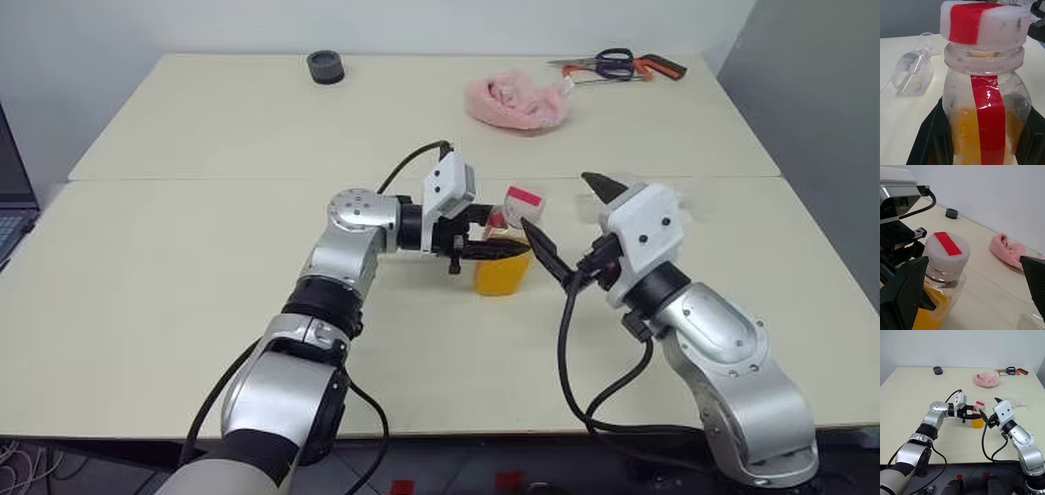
Query: Give me the depth of the point at (1010, 76).
1: 3.7 cm 2: 6.4 cm
Result: 2
Query: What's the camera depth reading for the point at (892, 134)?
1: 65.1 cm 2: 21.4 cm 3: 37.3 cm
Result: 2
Query: What distance separates the point at (1024, 39) from the camera?
1: 28.7 cm 2: 5.9 cm 3: 13.1 cm 4: 2.7 cm
Result: 2
